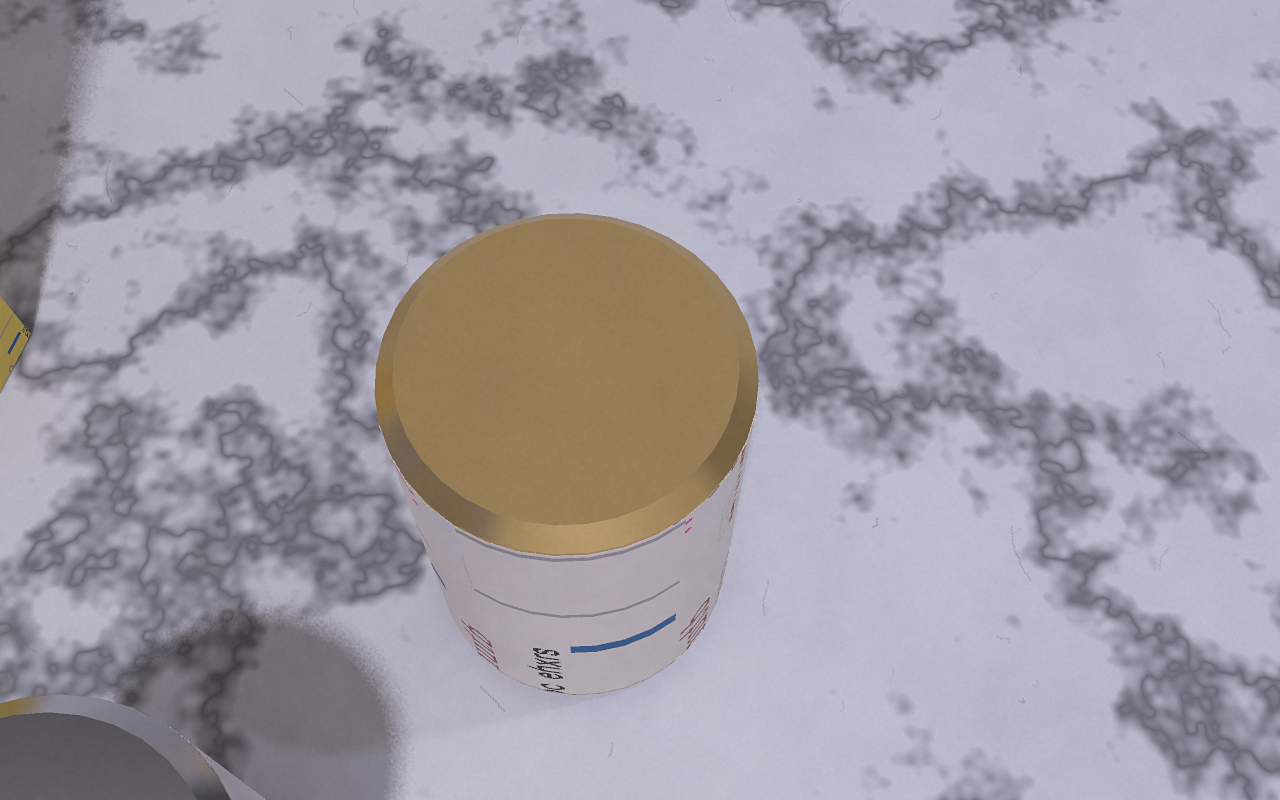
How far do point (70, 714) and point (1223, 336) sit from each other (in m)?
0.32

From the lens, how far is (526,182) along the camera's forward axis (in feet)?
1.34

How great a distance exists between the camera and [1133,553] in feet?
1.18

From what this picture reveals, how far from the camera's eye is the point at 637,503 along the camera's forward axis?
0.24 m

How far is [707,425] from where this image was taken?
252 millimetres

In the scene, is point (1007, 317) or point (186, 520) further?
point (1007, 317)

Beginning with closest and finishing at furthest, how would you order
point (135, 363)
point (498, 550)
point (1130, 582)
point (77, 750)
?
point (77, 750) < point (498, 550) < point (1130, 582) < point (135, 363)

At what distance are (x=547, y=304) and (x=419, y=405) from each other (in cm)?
3.2

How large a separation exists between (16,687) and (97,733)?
133 mm

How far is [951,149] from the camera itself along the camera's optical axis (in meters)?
0.42

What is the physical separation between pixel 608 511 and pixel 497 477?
0.070 feet

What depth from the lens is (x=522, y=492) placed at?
24.6cm

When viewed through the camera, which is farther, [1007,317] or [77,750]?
[1007,317]

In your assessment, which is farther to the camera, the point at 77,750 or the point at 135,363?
the point at 135,363

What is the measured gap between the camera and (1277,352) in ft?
1.26

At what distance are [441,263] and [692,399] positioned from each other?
0.190 ft

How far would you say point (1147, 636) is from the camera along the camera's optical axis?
1.142 feet

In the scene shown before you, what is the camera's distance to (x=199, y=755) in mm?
228

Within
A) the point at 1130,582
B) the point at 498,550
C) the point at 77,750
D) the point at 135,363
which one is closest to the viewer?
the point at 77,750

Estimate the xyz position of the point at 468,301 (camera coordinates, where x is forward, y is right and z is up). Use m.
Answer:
(0.263, -0.033, 0.019)

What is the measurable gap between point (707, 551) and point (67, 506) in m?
0.18

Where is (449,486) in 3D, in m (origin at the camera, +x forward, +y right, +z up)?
(0.246, -0.035, -0.016)

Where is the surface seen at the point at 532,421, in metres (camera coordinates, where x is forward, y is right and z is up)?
(0.252, -0.020, -0.004)
